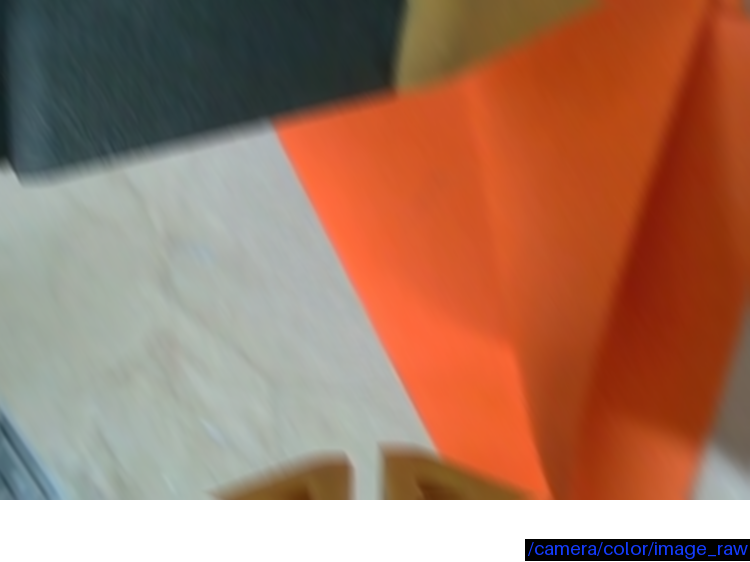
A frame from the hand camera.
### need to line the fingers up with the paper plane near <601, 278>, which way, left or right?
Going by the photo, right.

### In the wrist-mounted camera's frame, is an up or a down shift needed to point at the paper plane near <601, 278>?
Up, toward the paper plane near <601, 278>.

